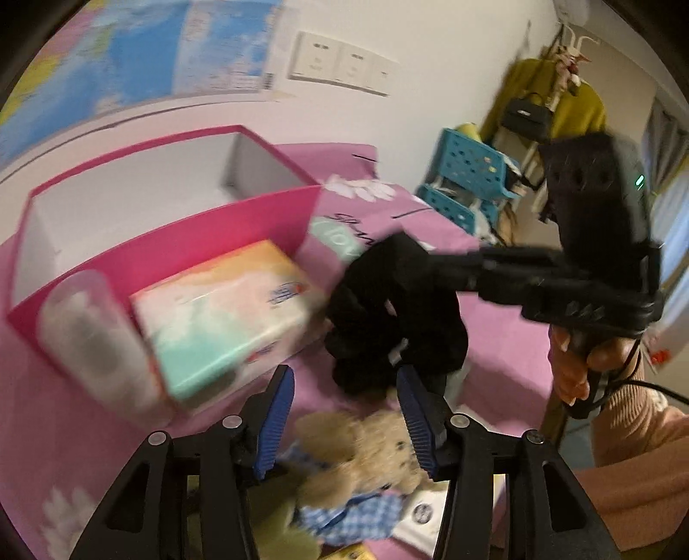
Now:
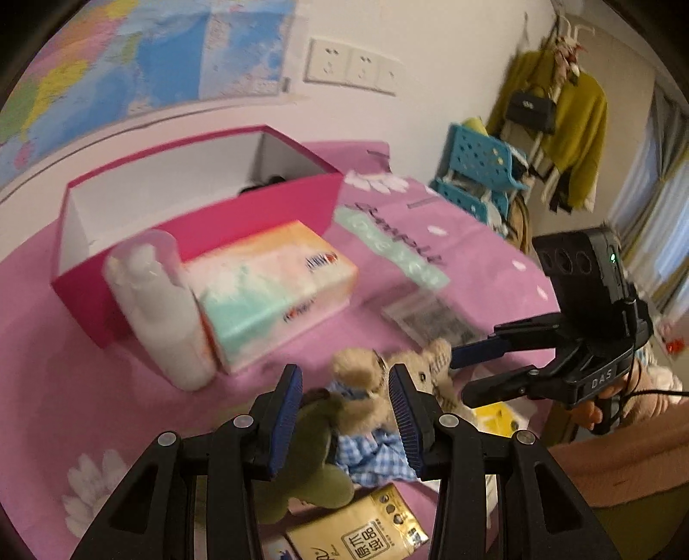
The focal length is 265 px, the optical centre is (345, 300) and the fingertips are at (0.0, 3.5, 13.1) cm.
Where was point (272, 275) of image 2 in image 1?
[231, 312]
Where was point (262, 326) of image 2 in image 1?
[217, 375]
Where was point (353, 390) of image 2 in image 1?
[317, 462]
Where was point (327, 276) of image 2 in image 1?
[293, 312]
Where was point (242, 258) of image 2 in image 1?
[200, 289]
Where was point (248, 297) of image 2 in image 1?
[203, 339]
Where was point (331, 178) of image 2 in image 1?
[306, 190]
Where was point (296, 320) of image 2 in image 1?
[257, 362]
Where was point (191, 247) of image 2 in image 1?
[146, 274]
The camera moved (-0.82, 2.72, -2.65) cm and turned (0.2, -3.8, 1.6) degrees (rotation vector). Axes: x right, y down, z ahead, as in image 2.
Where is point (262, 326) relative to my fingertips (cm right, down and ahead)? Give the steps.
Same point in image 1: (217, 375)
Lens distortion: too large to triangulate
Estimated depth ≈ 16.7 cm
Right of the camera ≈ -5.4 cm
Down from the camera ≈ 1.7 cm
From the fingertips = (right, down, depth) − fingertips = (-5.4, 1.7, 16.7) − (0.0, 3.5, 13.1) = (-5.4, -1.8, 3.6) cm
Would closing now pinch that exact spot? no
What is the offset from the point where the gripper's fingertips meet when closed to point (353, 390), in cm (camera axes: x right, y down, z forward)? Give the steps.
Same point in image 1: (317, 462)
Lens distortion: too large to triangulate
Estimated depth ≈ 13.1 cm
Right of the camera ≈ 0.4 cm
Down from the camera ≈ 4.7 cm
From the fingertips = (right, down, depth) − fingertips = (0.4, 4.7, 13.1) − (0.0, 3.5, 13.1) = (0.4, 1.2, 0.0) cm
Would closing now pinch that exact spot? maybe
